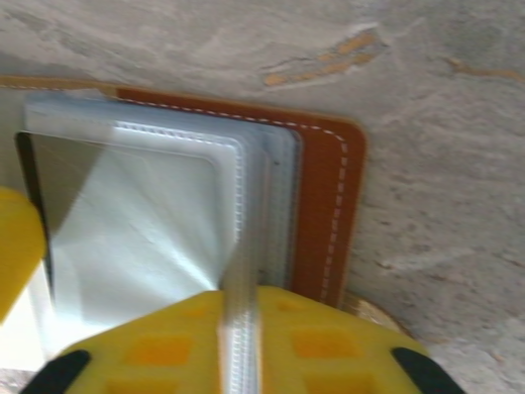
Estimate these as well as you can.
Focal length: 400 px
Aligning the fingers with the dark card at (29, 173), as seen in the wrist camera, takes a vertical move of 2.6 cm up.
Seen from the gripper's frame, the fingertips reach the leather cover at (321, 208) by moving 1.7 cm right, 2.6 cm up and 0.2 cm forward.
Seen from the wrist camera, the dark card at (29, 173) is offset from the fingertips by 5.3 cm left.
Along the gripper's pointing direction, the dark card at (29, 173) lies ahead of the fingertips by 1.9 cm.
